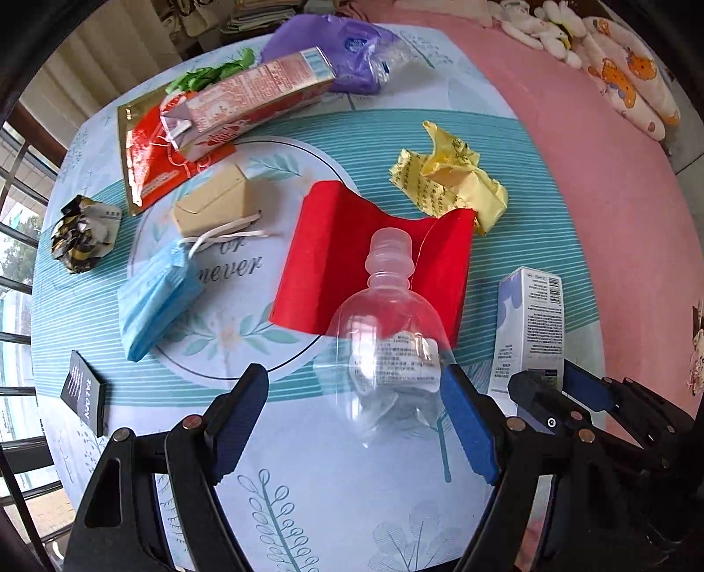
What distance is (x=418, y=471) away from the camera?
6.05 inches

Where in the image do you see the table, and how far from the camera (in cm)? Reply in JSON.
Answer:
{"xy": [308, 493], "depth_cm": 14.9}

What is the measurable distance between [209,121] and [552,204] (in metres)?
0.30

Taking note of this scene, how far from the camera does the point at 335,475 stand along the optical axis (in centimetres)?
15.3

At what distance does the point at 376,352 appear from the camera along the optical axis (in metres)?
0.12

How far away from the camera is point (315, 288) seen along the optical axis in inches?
5.77

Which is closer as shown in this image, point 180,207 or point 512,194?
point 180,207

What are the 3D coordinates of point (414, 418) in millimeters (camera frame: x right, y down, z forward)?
(42, 79, 161)

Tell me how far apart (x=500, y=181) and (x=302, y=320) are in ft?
0.66

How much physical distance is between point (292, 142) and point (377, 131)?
0.07 m

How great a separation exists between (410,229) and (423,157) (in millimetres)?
53

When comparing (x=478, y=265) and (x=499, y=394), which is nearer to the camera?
(x=499, y=394)

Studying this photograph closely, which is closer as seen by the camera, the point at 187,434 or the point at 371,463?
the point at 187,434

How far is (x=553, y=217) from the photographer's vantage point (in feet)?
0.63

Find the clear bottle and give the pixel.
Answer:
[387, 348]

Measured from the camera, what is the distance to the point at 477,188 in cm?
14.7

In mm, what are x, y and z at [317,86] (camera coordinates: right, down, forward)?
(-26, -167, 164)

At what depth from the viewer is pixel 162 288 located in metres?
0.14

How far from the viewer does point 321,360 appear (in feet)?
0.54
